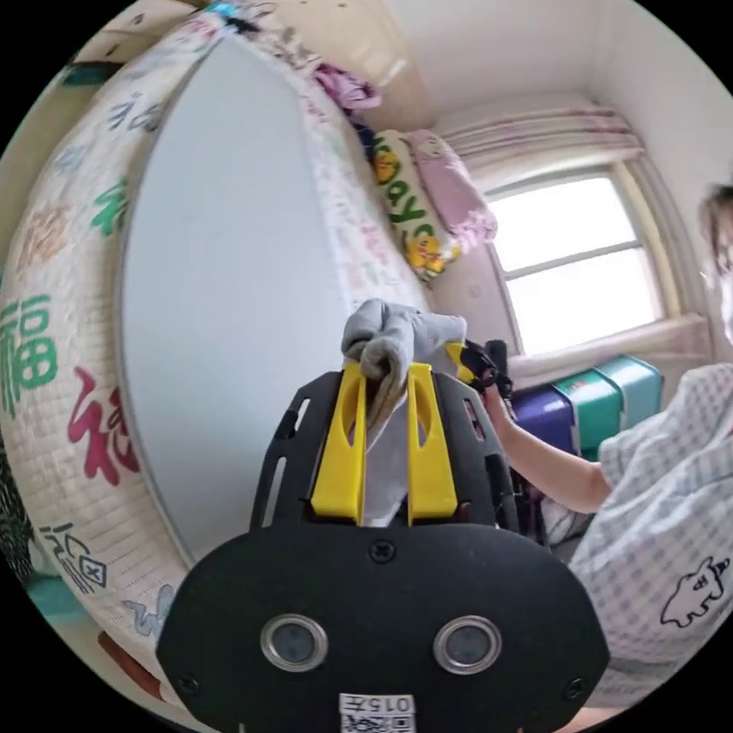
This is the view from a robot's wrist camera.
[INFO] depth at the point at (x=464, y=290): 172.5cm
[INFO] the point at (x=437, y=577) distance from lens: 4.0cm
[INFO] farthest of the point at (x=574, y=423) and the point at (x=198, y=281): the point at (x=574, y=423)
[INFO] the point at (x=232, y=437) depth value: 23.8cm
[INFO] Distance (the point at (x=574, y=423), the point at (x=232, y=437)): 153.8cm
